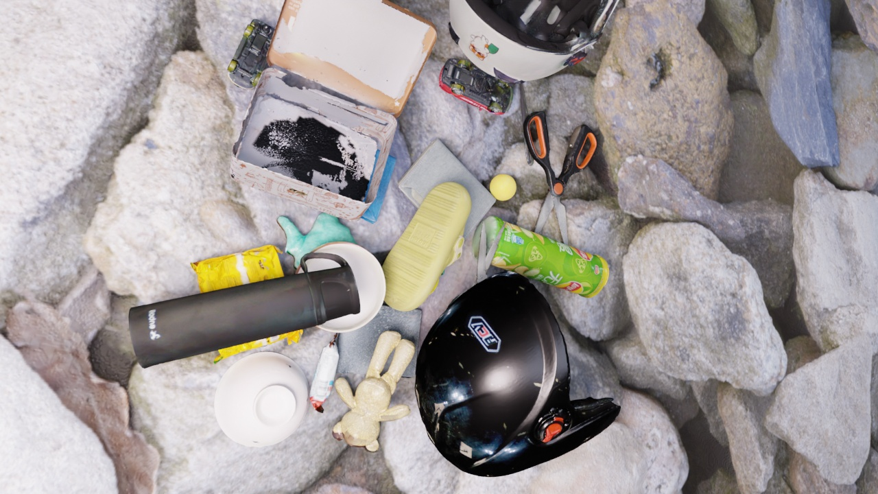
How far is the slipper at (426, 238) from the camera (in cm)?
86.1
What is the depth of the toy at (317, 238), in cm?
82.2
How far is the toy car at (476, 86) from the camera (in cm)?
94.4
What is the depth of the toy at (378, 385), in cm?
82.4
